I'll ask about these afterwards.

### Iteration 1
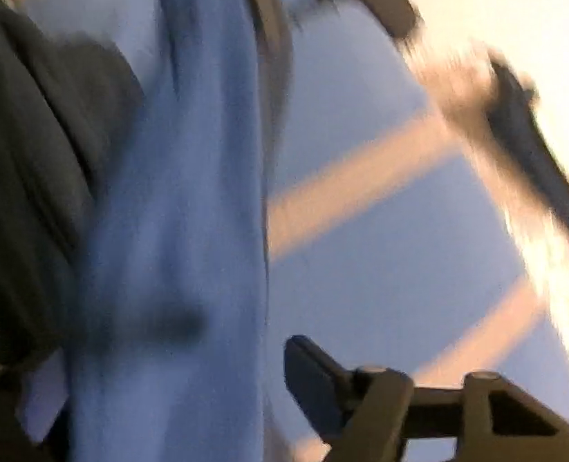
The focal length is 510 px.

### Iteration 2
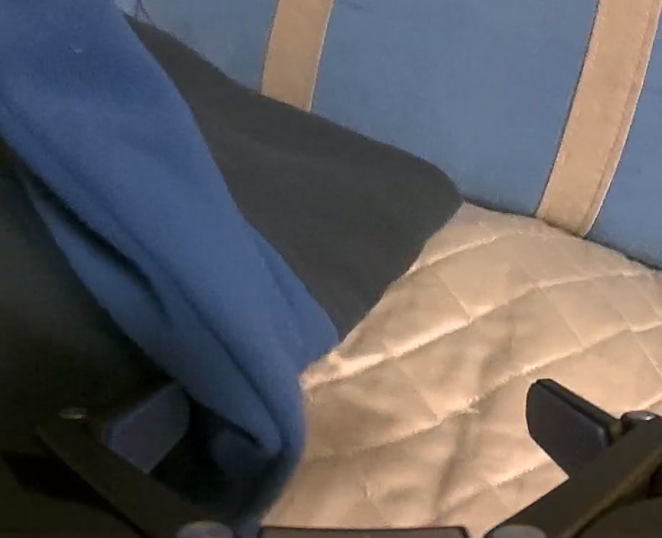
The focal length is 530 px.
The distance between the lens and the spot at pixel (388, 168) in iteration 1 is 0.478 m.
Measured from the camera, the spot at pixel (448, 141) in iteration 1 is 0.496 m away.
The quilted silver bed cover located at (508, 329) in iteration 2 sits 0.267 m from the camera.
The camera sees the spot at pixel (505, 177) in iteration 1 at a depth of 0.598 m.
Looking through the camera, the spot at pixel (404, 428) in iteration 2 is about 0.230 m away.
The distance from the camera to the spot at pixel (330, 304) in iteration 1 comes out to 0.466 m.
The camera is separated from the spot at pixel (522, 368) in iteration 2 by 0.249 m.
